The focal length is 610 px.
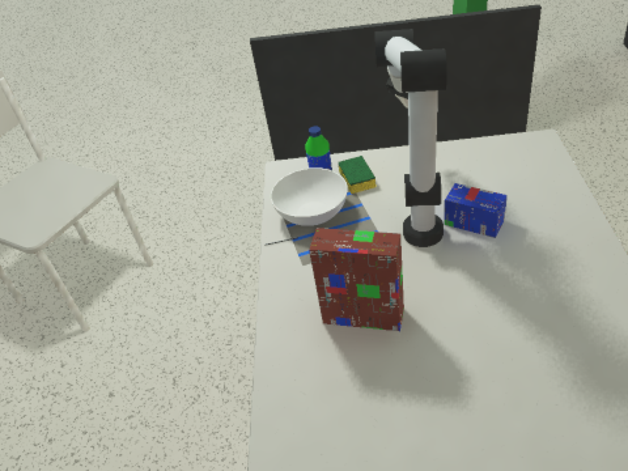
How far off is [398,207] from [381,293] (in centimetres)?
40.6

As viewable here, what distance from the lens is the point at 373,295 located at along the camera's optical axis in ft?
3.862

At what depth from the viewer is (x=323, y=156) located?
157.3 cm

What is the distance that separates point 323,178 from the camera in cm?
157.2

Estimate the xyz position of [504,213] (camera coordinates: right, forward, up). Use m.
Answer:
(0.451, 1.413, 0.051)

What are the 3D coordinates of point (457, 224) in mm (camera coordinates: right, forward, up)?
(342, 1428, 27)

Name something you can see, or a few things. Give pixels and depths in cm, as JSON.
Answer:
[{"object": "bottle", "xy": [318, 149], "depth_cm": 155.7}, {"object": "sponge", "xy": [356, 174], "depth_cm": 158.5}, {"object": "box", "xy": [475, 209], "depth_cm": 137.1}]

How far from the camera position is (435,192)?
4.289 feet

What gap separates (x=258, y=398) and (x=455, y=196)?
2.091 feet

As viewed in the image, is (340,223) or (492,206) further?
(340,223)

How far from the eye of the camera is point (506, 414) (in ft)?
3.504

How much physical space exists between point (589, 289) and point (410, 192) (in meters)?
0.428

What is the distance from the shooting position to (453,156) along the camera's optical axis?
5.408 feet

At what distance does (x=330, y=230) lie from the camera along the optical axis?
116.3cm

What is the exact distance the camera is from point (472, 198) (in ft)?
4.563

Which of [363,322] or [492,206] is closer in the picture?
[363,322]

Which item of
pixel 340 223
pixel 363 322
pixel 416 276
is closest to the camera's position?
pixel 363 322

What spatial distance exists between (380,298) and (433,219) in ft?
0.976
